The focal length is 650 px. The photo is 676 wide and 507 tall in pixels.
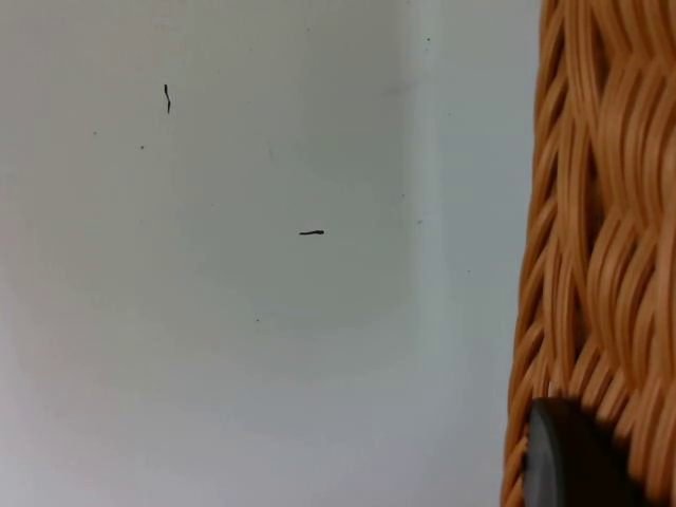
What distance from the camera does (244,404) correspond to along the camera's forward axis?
0.357 m

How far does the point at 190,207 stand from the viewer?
13.00 inches

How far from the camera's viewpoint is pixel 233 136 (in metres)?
0.333

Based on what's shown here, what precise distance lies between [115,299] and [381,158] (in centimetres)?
16.1

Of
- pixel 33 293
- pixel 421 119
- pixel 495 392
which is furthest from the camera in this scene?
pixel 495 392

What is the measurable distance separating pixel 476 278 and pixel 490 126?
0.092m

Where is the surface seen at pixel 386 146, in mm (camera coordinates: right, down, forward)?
(25, -67, 365)

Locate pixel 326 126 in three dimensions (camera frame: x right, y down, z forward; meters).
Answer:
(-0.008, -0.075, 0.350)

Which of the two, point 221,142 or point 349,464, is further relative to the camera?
point 349,464

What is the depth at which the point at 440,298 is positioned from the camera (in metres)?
0.395

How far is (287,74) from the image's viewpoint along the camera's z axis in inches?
13.31

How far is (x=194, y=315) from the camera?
0.339 metres

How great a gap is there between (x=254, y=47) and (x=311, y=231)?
100 millimetres

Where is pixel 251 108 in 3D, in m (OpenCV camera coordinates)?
(-0.046, -0.081, 0.334)

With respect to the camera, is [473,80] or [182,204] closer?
[182,204]

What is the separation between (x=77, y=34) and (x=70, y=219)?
85mm

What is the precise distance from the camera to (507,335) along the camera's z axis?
1.367 ft

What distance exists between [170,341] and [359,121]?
0.510ft

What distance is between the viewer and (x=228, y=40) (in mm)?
325

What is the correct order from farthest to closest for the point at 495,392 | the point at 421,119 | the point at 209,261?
the point at 495,392
the point at 421,119
the point at 209,261

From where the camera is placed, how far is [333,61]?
346 mm

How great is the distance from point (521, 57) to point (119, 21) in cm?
22.8

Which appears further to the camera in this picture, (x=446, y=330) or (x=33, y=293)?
(x=446, y=330)
